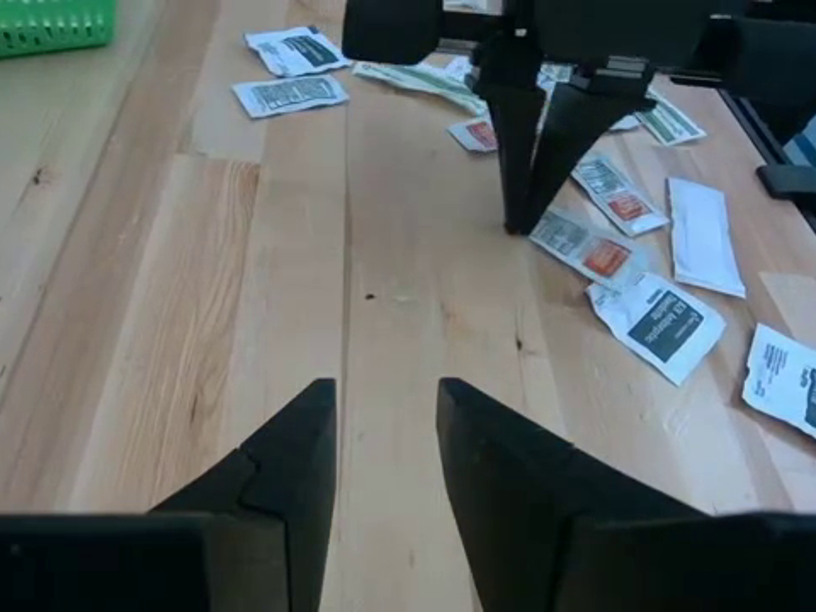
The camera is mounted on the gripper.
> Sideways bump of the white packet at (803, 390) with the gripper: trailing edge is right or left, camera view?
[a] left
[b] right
a
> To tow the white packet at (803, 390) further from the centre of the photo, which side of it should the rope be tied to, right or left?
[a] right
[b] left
a
